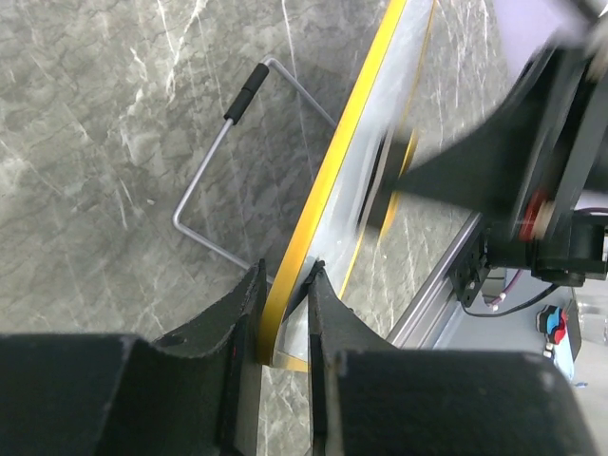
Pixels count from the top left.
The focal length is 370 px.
point [517, 97] or point [235, 126] farther away: point [235, 126]
point [286, 176] depth value: 12.0 inches
point [401, 153] depth from viewpoint: 9.2 inches
est. distance point [401, 153] to point [235, 126]: 4.8 inches
point [138, 112] z distance from camera: 9.0 inches
distance from camera to point [590, 107]: 7.0 inches
depth at point [597, 125]: 7.0 inches
point [590, 107]–point [597, 125] distance: 0.4 inches
